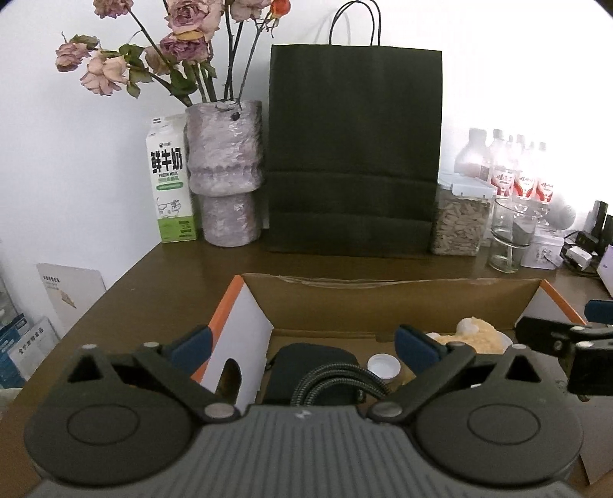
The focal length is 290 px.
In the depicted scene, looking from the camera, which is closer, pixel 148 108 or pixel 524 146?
pixel 524 146

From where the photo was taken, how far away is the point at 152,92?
46.5cm

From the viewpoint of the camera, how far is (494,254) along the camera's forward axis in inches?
16.03

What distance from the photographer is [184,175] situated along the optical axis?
1.485 ft

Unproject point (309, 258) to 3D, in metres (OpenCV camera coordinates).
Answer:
(0.008, 0.003, 0.449)

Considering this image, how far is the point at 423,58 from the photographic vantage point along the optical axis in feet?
0.998

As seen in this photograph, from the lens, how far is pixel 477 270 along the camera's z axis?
40.2cm

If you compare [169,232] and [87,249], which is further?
[87,249]

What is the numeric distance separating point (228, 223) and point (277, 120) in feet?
0.615

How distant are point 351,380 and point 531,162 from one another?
1.779 feet

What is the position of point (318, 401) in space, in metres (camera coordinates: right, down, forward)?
(0.010, 0.103, 0.185)

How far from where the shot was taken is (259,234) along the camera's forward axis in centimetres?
50.5

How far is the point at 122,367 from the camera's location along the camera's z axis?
7.7 centimetres

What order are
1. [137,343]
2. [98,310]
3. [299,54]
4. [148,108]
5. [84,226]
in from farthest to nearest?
1. [84,226]
2. [148,108]
3. [299,54]
4. [98,310]
5. [137,343]

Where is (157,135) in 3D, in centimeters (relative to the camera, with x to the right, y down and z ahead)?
(-25.5, -20.9, 41.7)

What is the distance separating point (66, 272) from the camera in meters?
0.726

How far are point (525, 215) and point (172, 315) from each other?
0.556 m

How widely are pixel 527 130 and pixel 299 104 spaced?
0.465 m

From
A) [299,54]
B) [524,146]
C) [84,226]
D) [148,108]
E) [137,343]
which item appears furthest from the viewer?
[84,226]

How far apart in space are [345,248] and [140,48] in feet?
1.588

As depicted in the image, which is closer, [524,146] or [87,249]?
[524,146]

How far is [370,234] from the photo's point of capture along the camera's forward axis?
43.3 centimetres

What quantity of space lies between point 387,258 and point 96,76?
20.55 inches
